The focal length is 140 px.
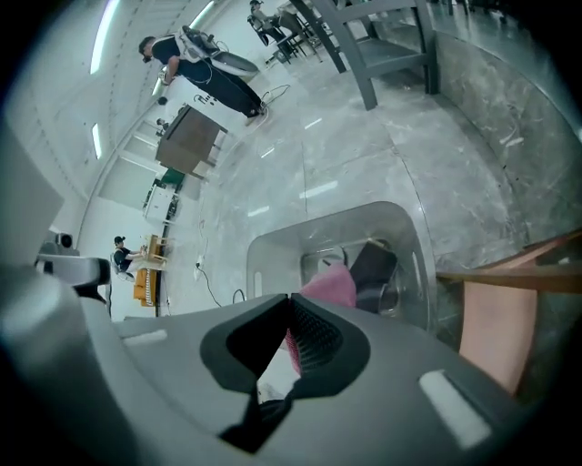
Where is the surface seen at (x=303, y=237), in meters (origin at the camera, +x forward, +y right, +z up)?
(0.369, 0.037, -0.030)

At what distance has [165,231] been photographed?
11.119ft

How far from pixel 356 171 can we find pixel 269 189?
46.2 centimetres

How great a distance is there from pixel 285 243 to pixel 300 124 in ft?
2.558

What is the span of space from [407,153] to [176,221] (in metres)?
3.552

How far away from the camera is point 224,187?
45.76 inches

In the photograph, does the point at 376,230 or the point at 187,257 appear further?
the point at 187,257

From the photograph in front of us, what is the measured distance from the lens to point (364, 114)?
1.643 feet

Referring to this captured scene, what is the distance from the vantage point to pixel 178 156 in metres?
1.317

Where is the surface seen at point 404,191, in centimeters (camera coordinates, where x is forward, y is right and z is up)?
(35.9, 36.6, 11.0)

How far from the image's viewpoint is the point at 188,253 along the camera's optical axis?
140.5 centimetres

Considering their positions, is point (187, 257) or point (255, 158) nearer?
point (255, 158)

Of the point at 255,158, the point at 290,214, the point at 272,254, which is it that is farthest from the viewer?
the point at 255,158

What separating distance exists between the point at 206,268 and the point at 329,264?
1028mm

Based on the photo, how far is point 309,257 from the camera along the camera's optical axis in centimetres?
50.8

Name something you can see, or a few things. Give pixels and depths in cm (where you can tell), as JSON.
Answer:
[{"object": "dark towel", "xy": [373, 265], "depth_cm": 33.8}, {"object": "pink towel", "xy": [328, 284]}]

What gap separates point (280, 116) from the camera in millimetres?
935

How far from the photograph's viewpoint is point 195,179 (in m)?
2.243
